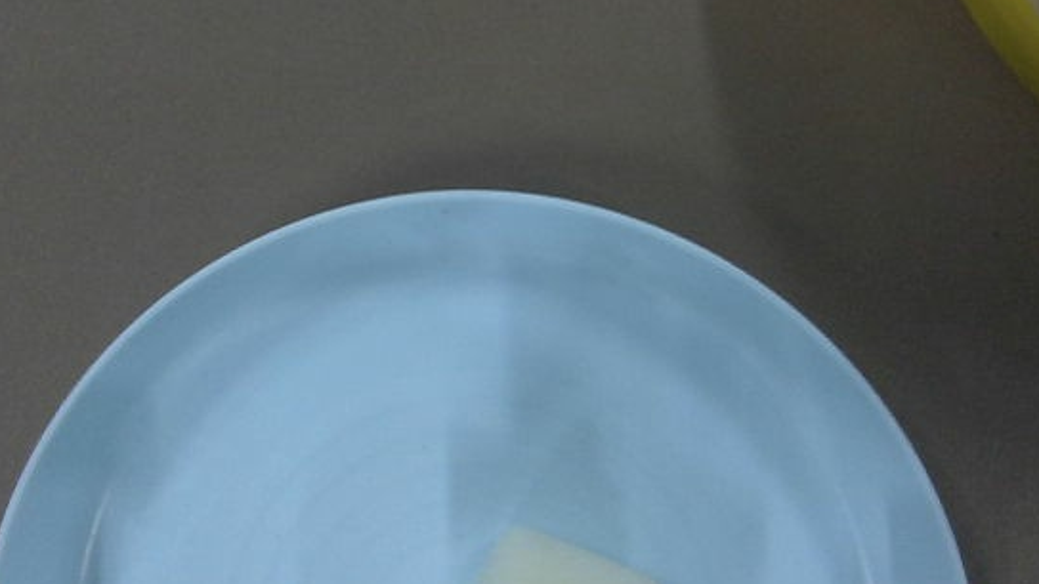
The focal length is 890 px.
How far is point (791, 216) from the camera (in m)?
0.184
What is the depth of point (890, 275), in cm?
18.3
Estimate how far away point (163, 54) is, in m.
0.192
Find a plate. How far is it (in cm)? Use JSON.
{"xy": [283, 476], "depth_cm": 18.1}
